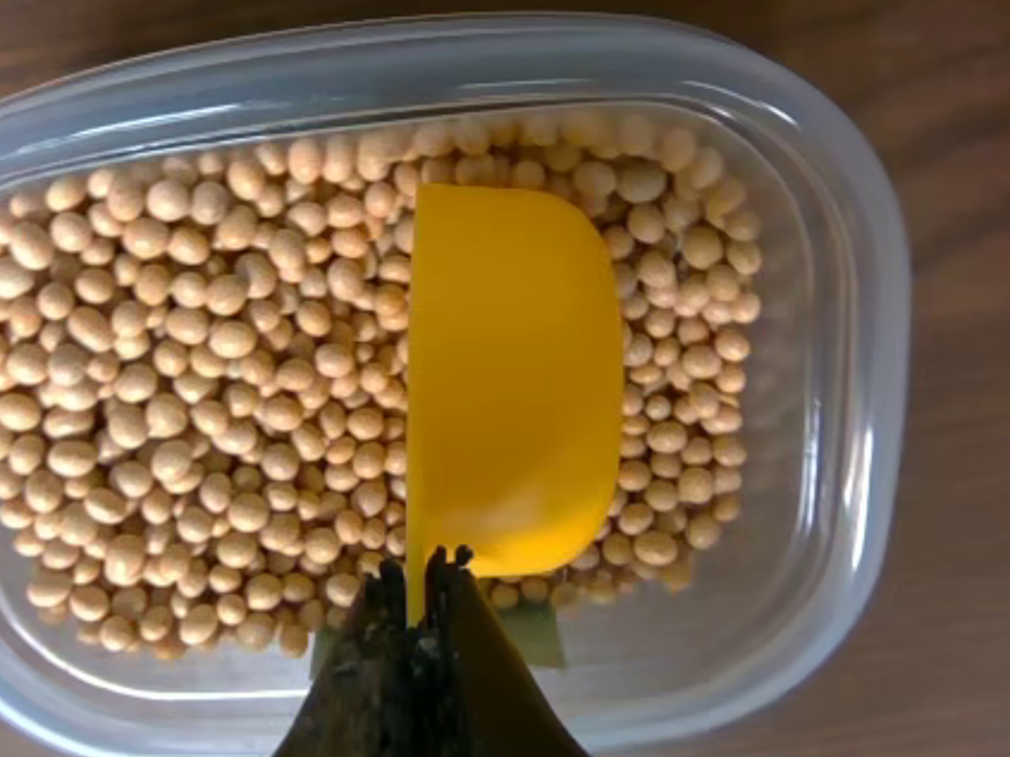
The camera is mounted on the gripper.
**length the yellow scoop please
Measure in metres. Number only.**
0.06

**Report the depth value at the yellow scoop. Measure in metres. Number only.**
0.11

